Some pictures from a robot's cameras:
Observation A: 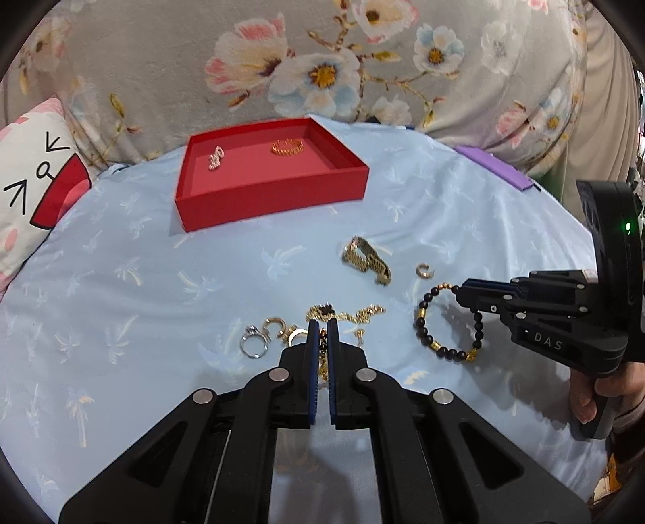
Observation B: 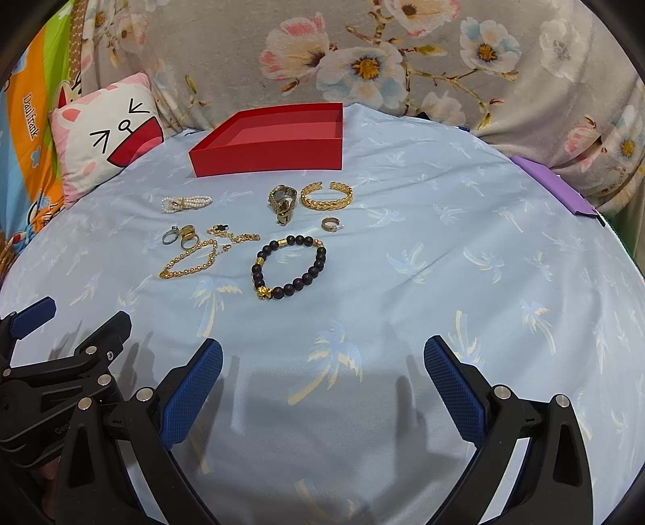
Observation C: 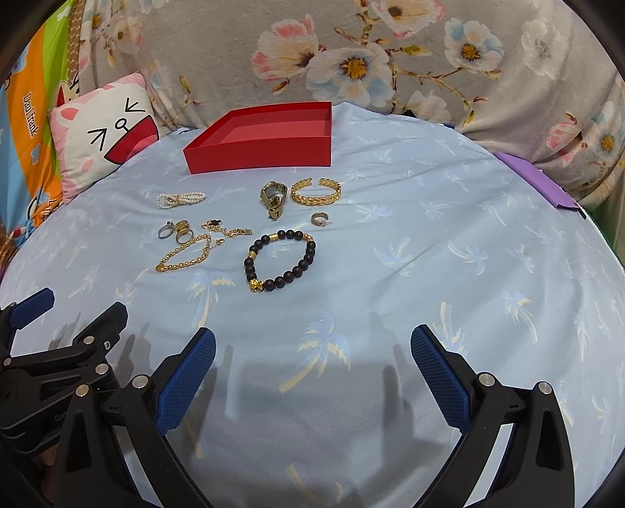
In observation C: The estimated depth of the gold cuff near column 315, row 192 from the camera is 28.5 cm.
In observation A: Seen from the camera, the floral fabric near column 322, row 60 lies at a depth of 41.6 cm.
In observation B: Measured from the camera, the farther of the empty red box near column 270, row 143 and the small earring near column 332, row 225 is the empty red box.
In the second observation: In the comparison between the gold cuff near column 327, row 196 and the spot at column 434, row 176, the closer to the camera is the gold cuff near column 327, row 196.
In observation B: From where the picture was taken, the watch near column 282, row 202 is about 25.4 cm away.
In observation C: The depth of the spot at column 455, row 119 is 49.1 cm.
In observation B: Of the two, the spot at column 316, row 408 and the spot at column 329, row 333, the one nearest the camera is the spot at column 316, row 408.
